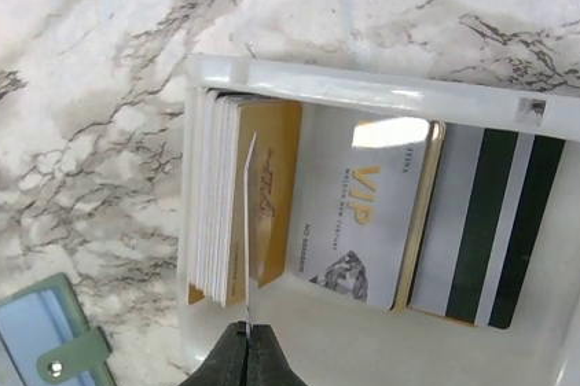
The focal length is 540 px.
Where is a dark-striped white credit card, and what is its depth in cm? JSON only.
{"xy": [495, 177], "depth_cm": 21.9}
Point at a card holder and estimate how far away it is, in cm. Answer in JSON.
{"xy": [15, 330], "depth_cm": 38.2}
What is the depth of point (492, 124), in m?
0.149
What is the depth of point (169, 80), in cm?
28.0
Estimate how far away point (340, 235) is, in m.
0.260
